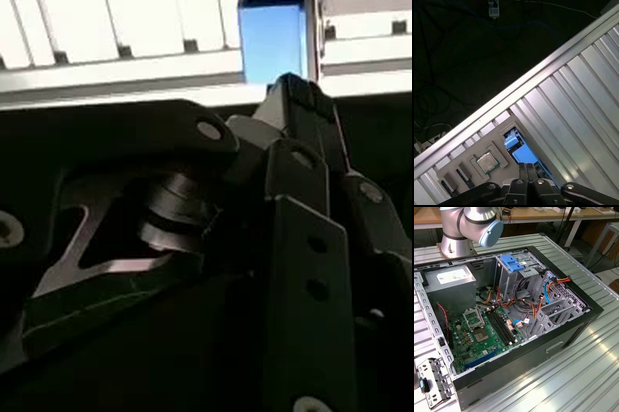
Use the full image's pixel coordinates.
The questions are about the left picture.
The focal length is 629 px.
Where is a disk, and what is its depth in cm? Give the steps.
Position in the image: (271, 40)
Endpoints: (241, 41), (306, 39)
Apparent size = √((306 − 241)² + (41 − 39)²) = 65 px
True size ≈ 2.0 cm
Depth = focal length × true size / apparent size = 629 × 2.0 / 65 = 19.4 cm
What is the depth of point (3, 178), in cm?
8.1
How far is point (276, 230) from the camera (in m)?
0.093
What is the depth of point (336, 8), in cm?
34.4
